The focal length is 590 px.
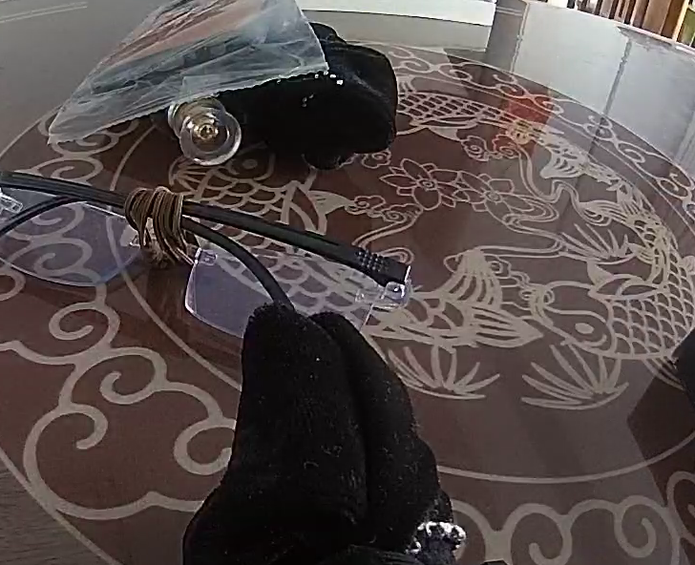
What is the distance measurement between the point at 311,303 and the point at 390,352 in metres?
0.026

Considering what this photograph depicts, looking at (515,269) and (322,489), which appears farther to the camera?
(515,269)

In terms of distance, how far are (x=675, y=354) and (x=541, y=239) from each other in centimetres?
6.4

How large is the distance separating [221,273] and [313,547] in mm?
91

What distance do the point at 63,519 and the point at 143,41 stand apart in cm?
18.3

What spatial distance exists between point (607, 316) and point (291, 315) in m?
0.129

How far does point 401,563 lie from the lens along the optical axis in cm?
8.2

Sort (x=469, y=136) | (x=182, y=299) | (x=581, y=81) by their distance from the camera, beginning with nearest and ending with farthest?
(x=182, y=299) → (x=469, y=136) → (x=581, y=81)

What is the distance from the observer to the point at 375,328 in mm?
162

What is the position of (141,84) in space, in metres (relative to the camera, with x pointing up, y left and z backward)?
(0.071, 0.066, -0.187)

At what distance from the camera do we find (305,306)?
0.161 meters

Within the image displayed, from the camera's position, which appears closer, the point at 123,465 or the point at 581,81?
the point at 123,465

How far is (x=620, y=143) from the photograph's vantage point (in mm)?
309

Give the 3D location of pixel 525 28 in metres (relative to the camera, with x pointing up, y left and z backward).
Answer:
(0.218, -0.159, -0.454)

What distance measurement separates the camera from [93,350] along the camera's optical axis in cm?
13.9

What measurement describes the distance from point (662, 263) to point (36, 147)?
0.258 metres

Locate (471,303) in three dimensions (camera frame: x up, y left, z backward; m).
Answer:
(-0.005, -0.038, -0.178)

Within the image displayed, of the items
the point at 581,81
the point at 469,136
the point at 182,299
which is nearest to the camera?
the point at 182,299

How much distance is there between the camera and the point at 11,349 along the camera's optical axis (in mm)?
135

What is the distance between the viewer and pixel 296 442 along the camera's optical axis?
0.290 ft

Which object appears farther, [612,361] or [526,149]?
[526,149]

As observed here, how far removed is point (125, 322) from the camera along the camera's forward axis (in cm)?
14.8

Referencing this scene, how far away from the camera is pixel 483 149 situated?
0.257 m
